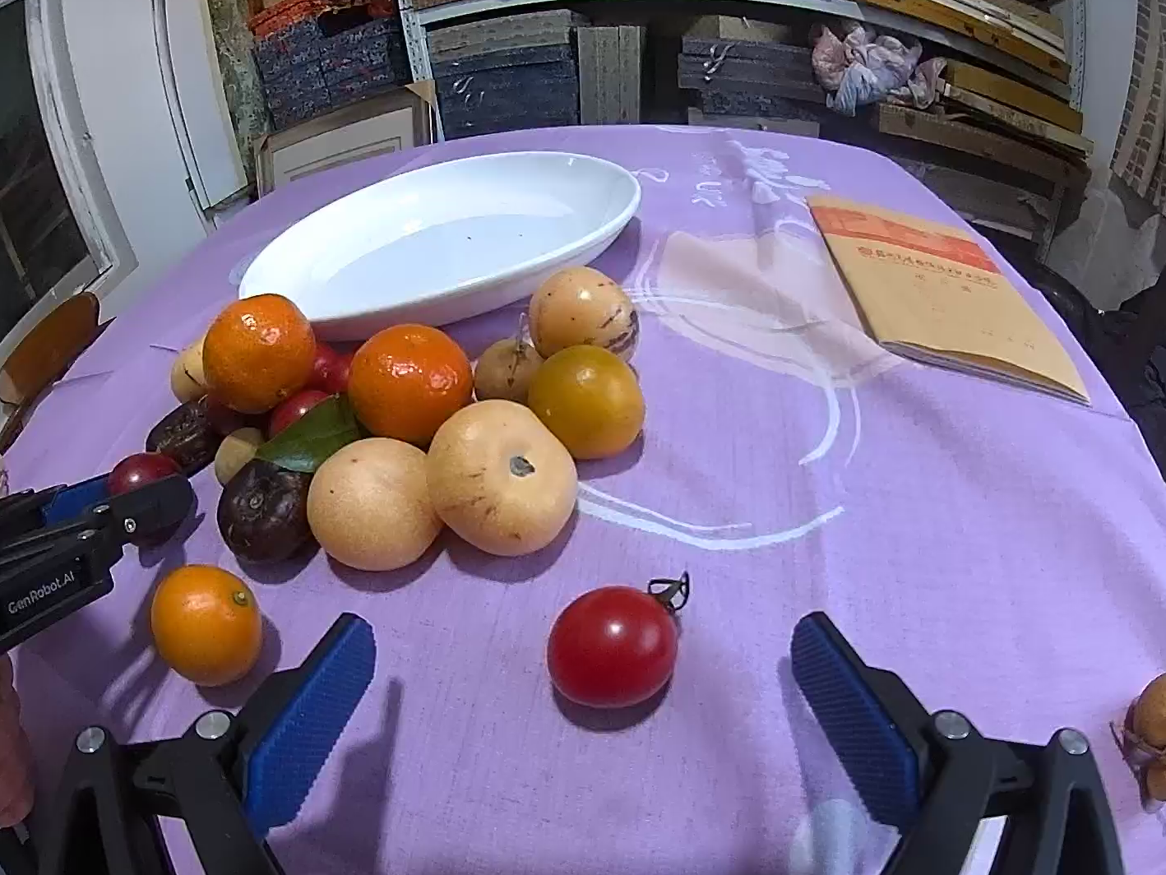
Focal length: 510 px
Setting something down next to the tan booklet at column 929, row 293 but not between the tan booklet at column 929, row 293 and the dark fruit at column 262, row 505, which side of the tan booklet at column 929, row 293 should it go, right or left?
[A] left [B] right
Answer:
B
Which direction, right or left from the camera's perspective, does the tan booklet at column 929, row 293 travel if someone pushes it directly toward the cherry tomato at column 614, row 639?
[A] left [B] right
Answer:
A
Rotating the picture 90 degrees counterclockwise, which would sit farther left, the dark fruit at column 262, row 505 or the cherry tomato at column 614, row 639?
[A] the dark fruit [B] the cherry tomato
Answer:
A
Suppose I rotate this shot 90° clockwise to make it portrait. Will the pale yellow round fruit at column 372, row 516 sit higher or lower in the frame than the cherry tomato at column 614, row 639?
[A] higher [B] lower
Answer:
A
